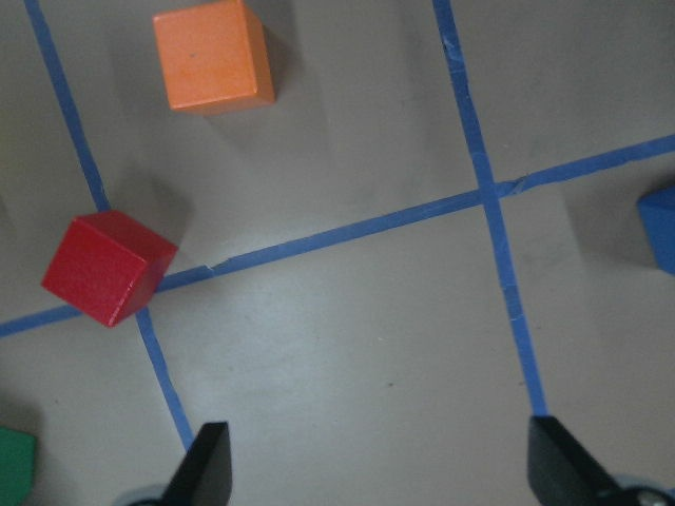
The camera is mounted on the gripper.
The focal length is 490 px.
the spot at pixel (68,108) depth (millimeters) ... 316
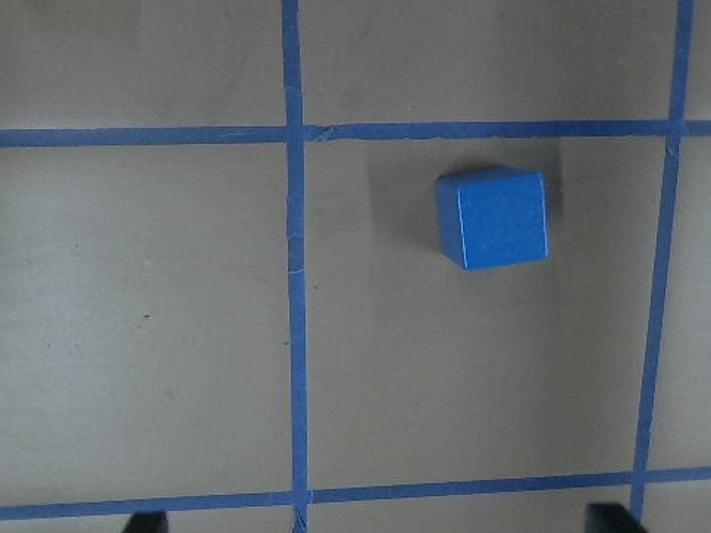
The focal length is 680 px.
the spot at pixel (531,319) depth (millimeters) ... 451
